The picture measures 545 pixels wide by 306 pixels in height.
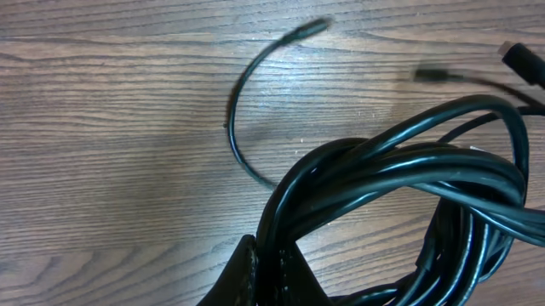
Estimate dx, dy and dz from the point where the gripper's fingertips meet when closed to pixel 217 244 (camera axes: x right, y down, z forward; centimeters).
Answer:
(-4.7, 4.4, 14.1)

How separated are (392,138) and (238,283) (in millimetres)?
60

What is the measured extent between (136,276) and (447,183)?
0.793ft

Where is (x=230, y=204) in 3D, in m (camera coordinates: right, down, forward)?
(-0.036, 0.043, 0.230)

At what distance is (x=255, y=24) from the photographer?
0.206 m

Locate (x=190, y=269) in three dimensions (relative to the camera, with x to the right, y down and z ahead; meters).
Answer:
(-0.071, 0.099, 0.237)

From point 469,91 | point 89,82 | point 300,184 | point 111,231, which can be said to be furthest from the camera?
point 469,91

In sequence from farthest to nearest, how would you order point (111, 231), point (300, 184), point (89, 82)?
point (111, 231)
point (89, 82)
point (300, 184)

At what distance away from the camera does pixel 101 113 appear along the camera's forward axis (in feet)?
0.667

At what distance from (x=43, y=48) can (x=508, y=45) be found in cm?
36.9

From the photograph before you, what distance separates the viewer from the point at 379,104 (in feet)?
0.761

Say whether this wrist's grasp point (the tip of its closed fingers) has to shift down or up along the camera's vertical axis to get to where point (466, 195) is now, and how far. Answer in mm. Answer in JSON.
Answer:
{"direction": "up", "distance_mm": 19}

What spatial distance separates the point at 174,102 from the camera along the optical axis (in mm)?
209

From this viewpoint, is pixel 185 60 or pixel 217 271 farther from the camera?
pixel 217 271

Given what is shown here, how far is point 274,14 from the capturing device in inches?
8.14

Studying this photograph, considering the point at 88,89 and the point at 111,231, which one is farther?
the point at 111,231

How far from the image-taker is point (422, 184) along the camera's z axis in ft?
0.296

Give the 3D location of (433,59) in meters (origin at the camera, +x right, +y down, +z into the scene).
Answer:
(0.135, -0.080, 0.231)

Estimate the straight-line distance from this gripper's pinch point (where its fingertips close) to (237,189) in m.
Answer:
0.137

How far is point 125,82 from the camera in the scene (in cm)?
20.1

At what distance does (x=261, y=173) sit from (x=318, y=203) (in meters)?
0.144

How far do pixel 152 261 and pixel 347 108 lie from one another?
0.208 meters

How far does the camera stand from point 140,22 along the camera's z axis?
0.641 feet

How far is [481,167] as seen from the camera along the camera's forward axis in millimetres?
92

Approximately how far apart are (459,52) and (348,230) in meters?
0.182

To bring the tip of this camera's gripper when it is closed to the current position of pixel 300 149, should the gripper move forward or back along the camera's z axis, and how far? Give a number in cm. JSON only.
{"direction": "forward", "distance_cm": 13.5}
